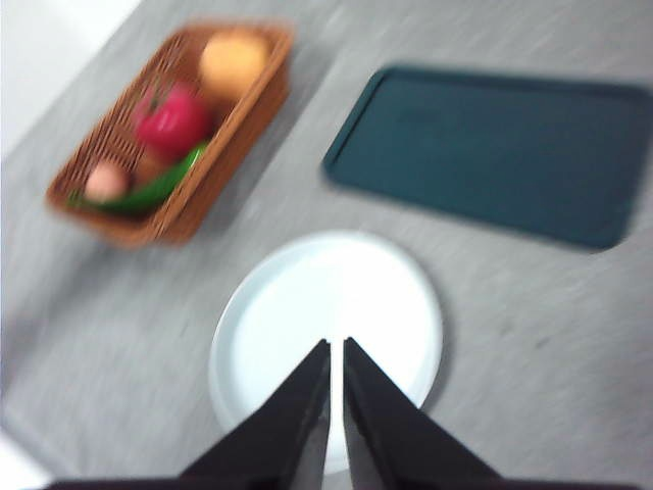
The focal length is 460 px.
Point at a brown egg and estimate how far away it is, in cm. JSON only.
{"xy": [107, 183], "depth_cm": 50.3}
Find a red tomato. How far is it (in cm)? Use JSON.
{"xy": [173, 121], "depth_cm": 48.8}
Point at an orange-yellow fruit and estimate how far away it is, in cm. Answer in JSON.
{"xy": [235, 56], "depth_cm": 49.5}
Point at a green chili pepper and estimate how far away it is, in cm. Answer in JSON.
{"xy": [150, 196], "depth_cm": 48.3}
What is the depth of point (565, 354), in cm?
30.9
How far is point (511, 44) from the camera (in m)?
0.463
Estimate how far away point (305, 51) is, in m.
0.576
